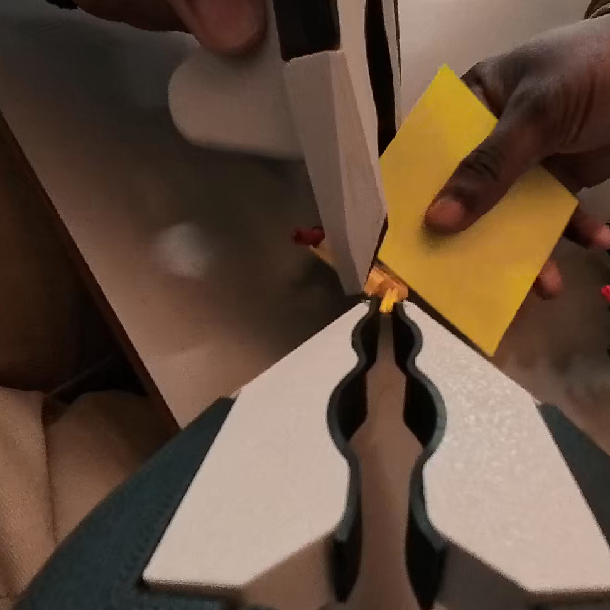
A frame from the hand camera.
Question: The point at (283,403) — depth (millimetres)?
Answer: 94 mm.

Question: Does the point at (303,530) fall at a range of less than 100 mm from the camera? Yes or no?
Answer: Yes.

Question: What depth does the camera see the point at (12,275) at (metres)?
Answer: 0.231 m.

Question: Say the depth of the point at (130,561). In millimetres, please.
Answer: 69 mm.

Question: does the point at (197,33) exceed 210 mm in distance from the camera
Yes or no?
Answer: No.

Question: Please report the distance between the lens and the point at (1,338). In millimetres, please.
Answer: 234 mm.

